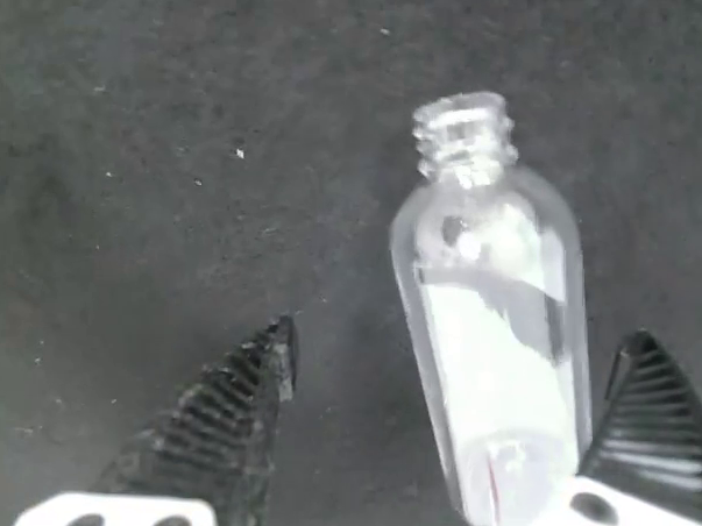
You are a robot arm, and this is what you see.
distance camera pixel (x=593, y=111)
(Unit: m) Somewhere near 0.131 metres.
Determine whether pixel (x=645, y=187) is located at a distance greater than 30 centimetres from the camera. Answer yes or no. No.
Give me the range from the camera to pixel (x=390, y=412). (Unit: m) The depth is 0.176 metres.
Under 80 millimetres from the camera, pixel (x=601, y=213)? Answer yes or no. No.
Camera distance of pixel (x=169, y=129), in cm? Its depth is about 13.2 centimetres.
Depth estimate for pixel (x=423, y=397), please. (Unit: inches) 6.8 inches, roughly.
